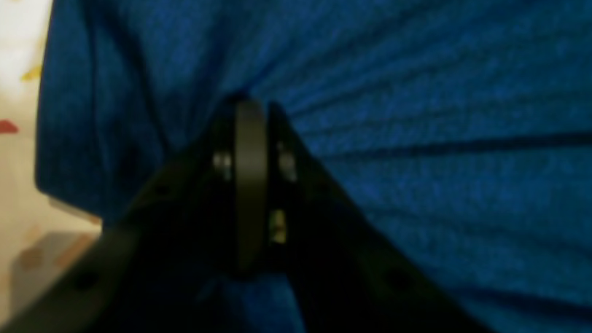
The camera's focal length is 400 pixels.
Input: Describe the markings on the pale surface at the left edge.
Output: It is cream with small red and yellowish marks.
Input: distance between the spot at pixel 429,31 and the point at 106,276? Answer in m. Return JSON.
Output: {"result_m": 0.106}
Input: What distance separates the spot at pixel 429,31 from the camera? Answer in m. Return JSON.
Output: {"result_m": 0.118}
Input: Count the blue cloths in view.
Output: Just one.
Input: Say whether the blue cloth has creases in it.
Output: Yes, it does.
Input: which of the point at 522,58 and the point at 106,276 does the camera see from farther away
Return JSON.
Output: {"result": "point at 522,58"}
